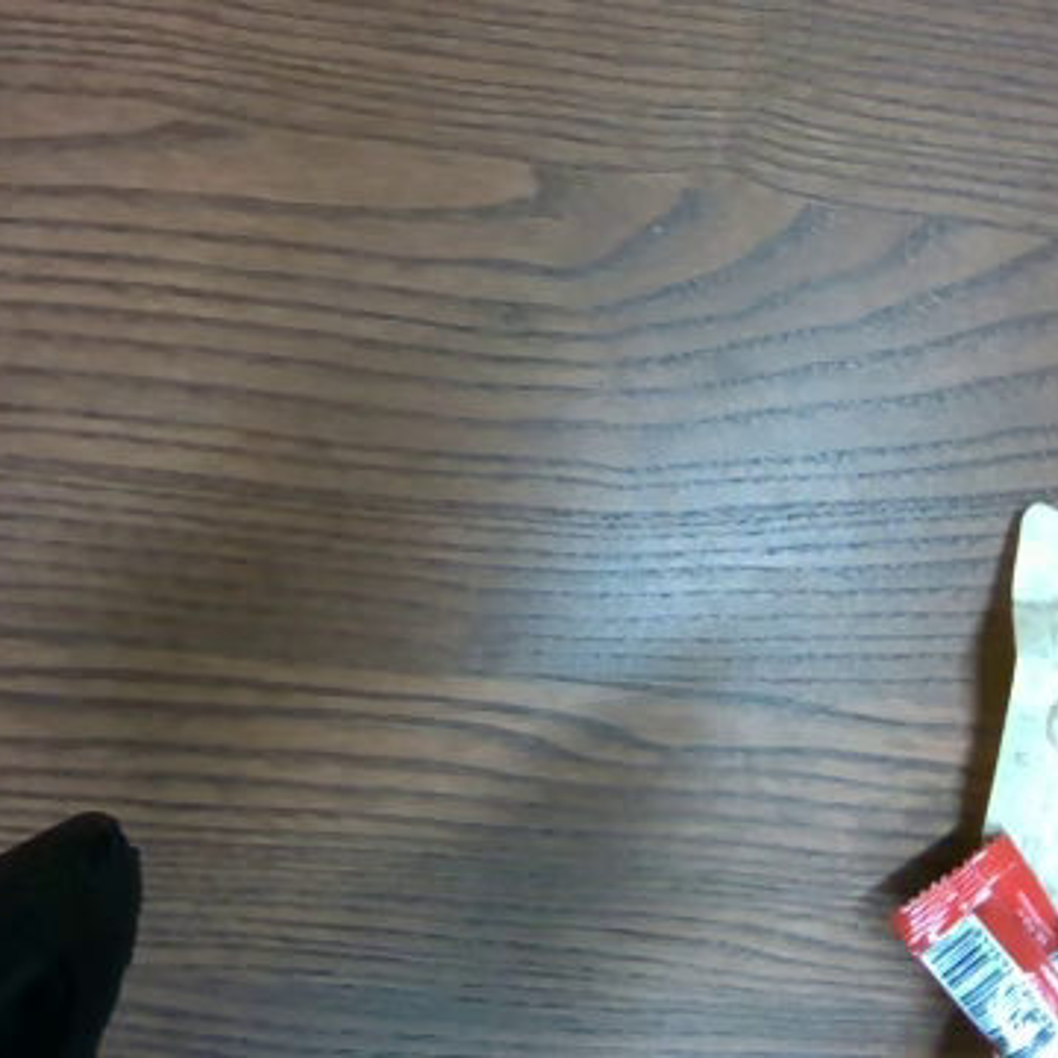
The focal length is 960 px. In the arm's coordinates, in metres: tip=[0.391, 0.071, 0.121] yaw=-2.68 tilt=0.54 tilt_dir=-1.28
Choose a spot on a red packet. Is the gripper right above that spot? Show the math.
Red packet: at (997, 950)
Where the gripper would land: (564, 719)
Offset right in the picture ≈ 0.096 m
Offset up in the picture ≈ -0.049 m
Picture right, in the arm's axes = (cos(yaw), sin(yaw)) = (cos(-2.68), sin(-2.68)) = (-0.895, -0.445)
Picture up, in the arm's axes = (-sin(yaw), cos(yaw)) = (0.445, -0.895)
Move = offset right · picture right + offset up · picture up = 0.096 · (-0.895, -0.445) + (-0.049) · (0.445, -0.895) = (-0.108, 0.001) m
Goal = tip + move = (0.391, 0.071) + (-0.108, 0.001) = (0.283, 0.072) m
Length of the move = √((-0.108)² + 0.001²) = 0.108 m
Lined up (within 0.02 m)? 0.108 ≥ 0.02, so no
